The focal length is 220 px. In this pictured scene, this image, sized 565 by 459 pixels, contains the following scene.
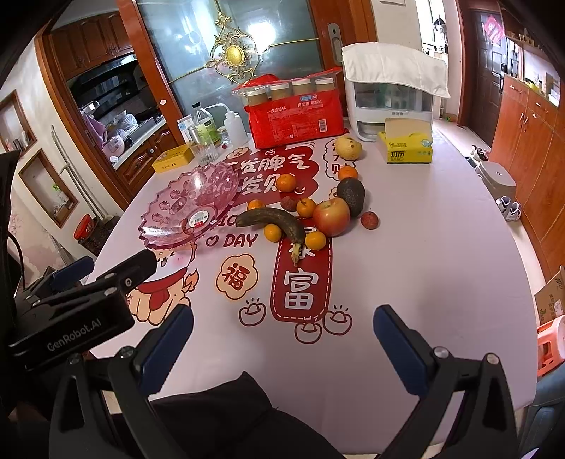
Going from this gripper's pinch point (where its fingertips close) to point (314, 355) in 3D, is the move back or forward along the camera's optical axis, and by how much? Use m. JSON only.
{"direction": "forward", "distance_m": 0.136}

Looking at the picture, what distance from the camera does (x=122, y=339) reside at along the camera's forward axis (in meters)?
0.330

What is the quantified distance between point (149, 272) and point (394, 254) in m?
0.345

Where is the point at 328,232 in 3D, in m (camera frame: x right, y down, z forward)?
(0.077, -0.018, 0.360)

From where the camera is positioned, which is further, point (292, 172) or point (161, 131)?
point (161, 131)

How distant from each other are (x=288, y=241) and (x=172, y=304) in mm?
253

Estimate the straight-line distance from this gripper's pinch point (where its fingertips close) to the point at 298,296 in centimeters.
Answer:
20.3

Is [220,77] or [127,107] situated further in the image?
[127,107]

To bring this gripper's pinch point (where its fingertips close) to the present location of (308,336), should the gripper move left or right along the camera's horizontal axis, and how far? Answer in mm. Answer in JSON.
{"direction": "right", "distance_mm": 34}

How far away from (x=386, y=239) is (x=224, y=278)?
29.7cm

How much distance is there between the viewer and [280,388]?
246 mm

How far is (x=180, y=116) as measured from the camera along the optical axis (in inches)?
28.41

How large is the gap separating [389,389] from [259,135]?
2.232ft

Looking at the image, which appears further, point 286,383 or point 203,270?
point 203,270

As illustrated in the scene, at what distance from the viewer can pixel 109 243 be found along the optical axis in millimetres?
551

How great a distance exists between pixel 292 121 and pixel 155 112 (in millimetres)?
1906

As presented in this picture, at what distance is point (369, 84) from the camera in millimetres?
410

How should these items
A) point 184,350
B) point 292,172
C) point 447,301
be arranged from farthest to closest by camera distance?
1. point 292,172
2. point 184,350
3. point 447,301

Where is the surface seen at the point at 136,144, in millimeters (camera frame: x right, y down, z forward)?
(-1171, -786, 1299)

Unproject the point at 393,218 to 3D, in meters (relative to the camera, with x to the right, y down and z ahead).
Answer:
(0.210, -0.047, 0.374)

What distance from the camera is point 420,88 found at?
1.154 ft

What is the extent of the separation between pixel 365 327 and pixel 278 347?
0.126 metres

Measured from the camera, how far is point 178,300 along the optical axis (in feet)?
1.201

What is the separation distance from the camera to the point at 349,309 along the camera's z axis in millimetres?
295

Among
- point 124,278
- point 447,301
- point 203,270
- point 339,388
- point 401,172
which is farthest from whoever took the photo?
point 401,172

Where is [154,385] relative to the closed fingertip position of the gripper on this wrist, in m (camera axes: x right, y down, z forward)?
(-0.055, 0.023, -0.065)

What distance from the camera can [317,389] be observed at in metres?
0.235
